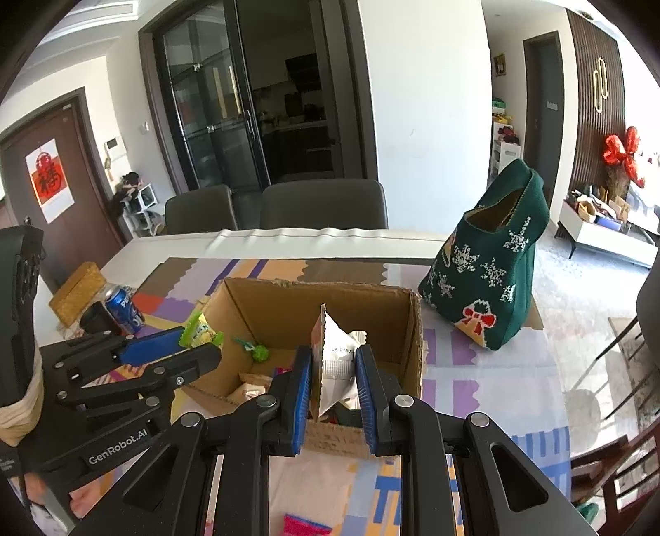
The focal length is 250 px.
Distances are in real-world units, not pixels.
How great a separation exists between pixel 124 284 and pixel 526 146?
12.592 feet

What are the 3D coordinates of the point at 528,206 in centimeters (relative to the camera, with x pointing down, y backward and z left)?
(-9.5, -23.3, -23.7)

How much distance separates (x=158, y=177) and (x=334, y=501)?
2252 mm

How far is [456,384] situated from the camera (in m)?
0.304

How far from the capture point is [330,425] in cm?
15.2

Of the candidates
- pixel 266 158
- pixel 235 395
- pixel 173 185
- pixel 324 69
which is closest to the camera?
pixel 235 395

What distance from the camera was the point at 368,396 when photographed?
0.081m

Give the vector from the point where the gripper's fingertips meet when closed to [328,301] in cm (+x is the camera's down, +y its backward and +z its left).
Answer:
(-1.7, -15.0, 0.7)

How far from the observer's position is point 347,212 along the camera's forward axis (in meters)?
0.657

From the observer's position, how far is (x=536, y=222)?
0.232 m

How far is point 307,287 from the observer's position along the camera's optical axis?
272 millimetres

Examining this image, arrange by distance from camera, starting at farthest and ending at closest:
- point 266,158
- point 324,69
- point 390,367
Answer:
1. point 266,158
2. point 324,69
3. point 390,367

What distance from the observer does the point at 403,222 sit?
1.397 metres

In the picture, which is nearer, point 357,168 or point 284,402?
point 284,402

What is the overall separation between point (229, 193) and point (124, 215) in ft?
5.463

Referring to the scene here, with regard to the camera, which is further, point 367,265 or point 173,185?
point 173,185

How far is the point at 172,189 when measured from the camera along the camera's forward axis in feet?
5.337

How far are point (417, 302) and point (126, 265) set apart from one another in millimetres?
993

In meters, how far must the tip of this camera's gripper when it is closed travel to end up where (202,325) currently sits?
0.099

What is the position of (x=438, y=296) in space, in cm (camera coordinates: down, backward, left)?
(1.9, -35.7, -15.6)

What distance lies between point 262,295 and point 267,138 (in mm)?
3466

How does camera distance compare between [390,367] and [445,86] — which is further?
[445,86]

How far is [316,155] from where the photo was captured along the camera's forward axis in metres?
3.074

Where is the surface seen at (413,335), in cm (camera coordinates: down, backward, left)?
(5.0, -23.8, -7.8)

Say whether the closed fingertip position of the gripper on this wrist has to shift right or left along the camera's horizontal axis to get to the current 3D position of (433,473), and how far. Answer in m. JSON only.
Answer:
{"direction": "right", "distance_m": 0.023}

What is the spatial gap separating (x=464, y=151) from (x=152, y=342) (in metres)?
1.371

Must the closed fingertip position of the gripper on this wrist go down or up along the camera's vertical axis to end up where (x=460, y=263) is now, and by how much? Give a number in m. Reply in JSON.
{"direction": "up", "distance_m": 0.062}
